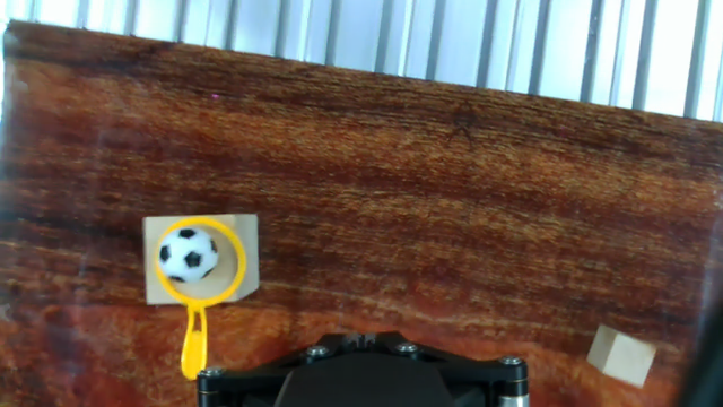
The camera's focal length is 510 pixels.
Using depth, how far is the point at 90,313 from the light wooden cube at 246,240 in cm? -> ~14.6 centimeters
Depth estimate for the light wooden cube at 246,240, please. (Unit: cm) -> The depth is 37.1 centimeters.
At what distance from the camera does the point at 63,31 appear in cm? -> I'd estimate 40.5 centimeters.
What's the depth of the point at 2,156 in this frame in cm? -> Looks like 40.6 centimeters.
